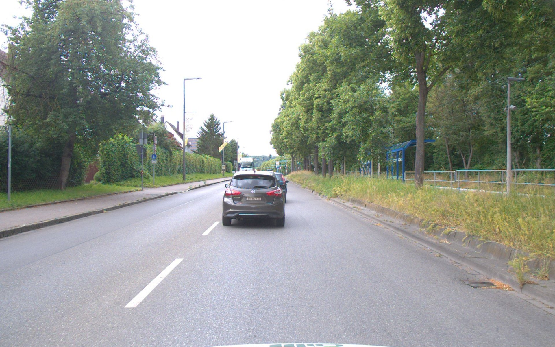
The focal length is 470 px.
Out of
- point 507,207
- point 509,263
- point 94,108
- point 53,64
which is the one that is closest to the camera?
point 509,263

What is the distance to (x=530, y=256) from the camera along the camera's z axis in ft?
22.3

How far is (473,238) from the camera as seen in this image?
8.76m

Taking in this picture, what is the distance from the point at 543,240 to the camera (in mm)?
6815

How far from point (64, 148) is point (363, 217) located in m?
20.4

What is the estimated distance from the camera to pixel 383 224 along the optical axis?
1410cm

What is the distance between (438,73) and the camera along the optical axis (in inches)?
719

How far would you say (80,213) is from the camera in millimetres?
16478

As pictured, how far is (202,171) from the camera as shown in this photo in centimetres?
7649

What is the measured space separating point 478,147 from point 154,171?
3204 cm

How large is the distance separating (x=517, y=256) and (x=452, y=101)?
41.2m

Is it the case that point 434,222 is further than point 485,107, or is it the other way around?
point 485,107

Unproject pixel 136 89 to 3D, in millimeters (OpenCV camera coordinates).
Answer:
(-7829, -4171, 25067)

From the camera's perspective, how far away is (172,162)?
53.3 meters

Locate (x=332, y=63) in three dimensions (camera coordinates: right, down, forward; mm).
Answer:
(1834, -3703, 16986)

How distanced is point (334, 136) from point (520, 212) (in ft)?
87.6

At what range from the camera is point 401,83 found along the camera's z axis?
19.4m

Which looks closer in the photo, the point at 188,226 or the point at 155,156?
the point at 188,226

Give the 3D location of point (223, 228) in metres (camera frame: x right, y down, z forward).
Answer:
(-1.59, 1.49, 12.67)

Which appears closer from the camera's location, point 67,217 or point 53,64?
point 67,217

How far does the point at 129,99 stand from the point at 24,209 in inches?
408

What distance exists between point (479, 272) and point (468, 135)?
42448mm

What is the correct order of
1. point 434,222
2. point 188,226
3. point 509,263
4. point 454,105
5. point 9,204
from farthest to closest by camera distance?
point 454,105 → point 9,204 → point 188,226 → point 434,222 → point 509,263
